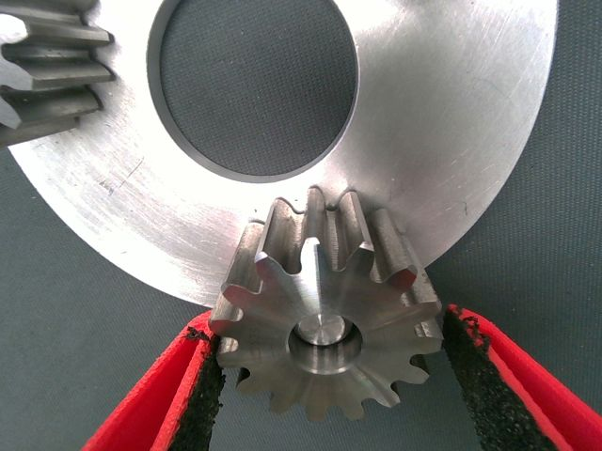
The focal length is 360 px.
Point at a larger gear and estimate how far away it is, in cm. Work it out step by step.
Location: (329, 305)
Endpoints: (231, 270), (439, 348)
Apparent span = √((439 − 231)² + (348 − 270)²) = 222 px
Real span ≈ 4.8 cm
Depth = focal length × real span / apparent span = 360 × 4.8 / 222 = 7.8 cm
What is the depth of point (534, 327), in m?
0.12
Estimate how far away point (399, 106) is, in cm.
8.9
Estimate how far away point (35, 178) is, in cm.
9.9
